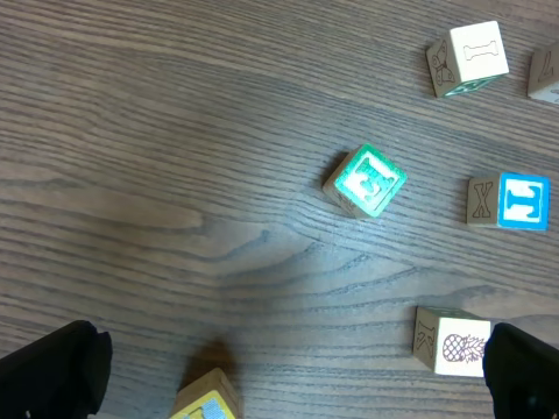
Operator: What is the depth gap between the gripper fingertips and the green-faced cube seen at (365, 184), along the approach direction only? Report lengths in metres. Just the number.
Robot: 0.117
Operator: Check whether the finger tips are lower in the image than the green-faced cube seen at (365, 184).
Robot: yes
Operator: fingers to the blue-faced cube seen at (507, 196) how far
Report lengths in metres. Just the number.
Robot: 0.174
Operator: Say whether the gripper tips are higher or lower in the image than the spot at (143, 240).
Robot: lower
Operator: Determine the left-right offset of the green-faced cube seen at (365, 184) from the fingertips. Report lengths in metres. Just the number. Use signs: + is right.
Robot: 0.044
